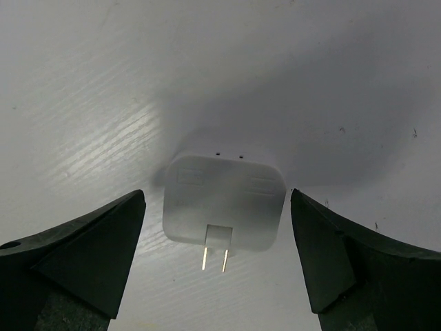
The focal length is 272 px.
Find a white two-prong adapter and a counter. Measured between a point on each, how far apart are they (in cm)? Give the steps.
White two-prong adapter: at (224, 207), depth ≈ 14.7 cm
Counter: at (82, 82), depth ≈ 14.4 cm
Difference in the image plane ≈ 10.1 cm
Depth difference = 14.7 - 14.4 = 0.3 cm
Total distance = √(difference in the image plane² + depth difference²) = √(10.1² + 0.3²) = 10.1 cm
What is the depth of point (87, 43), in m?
0.138
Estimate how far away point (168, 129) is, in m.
0.151
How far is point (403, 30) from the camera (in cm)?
13.5
